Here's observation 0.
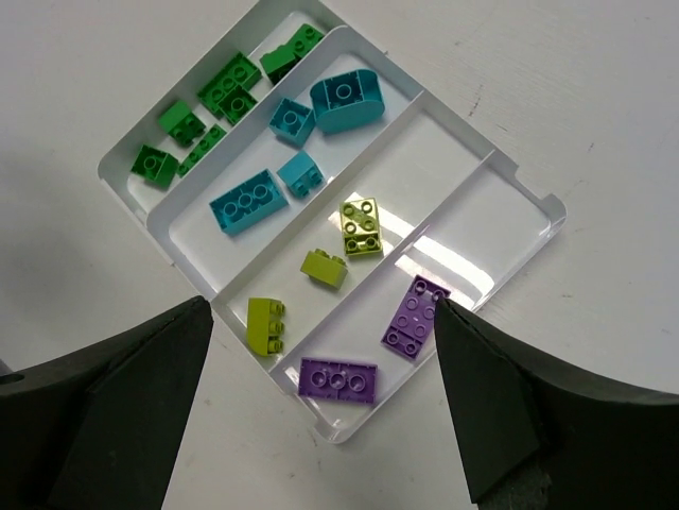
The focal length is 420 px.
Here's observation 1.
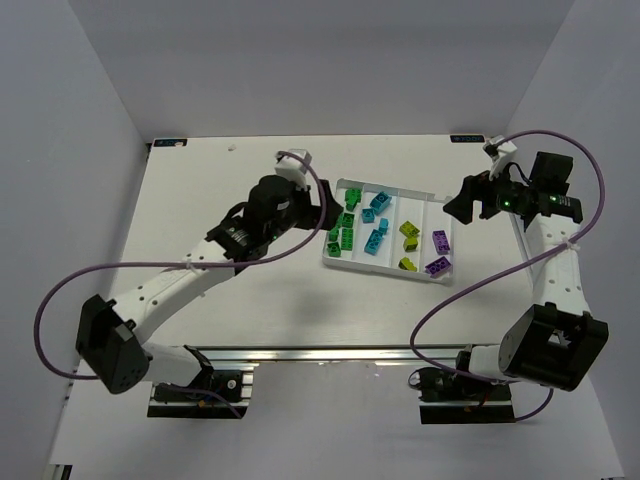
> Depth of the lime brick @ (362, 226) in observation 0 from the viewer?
~35.8 cm
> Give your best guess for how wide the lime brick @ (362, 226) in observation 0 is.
~3.2 cm
